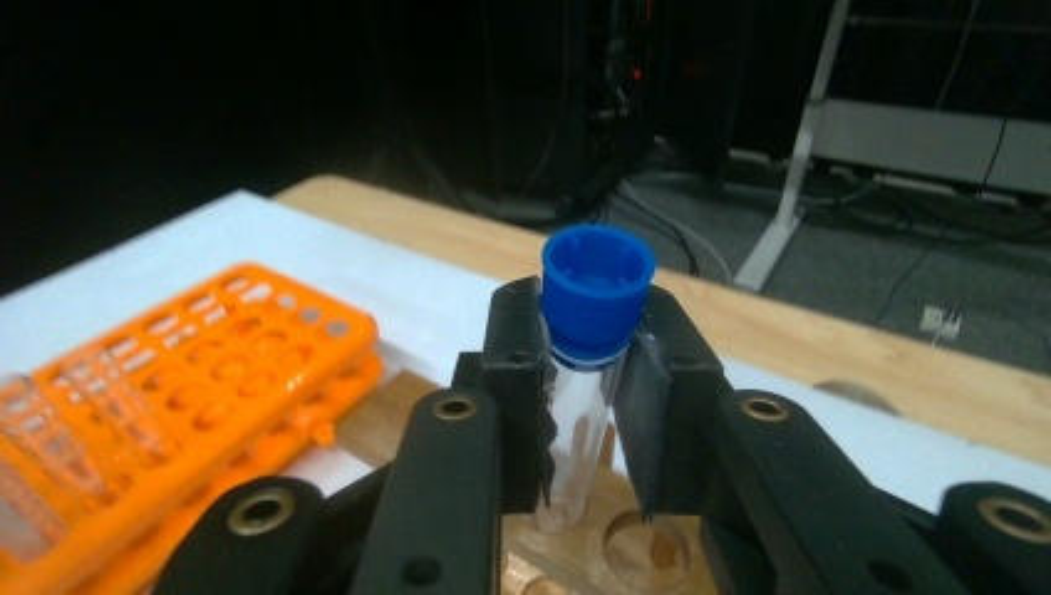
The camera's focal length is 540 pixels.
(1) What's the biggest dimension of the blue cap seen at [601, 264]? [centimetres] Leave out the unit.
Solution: 2.2
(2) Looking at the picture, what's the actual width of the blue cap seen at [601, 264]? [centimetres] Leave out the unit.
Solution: 1.5
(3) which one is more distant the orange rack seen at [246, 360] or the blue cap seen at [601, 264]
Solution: orange rack
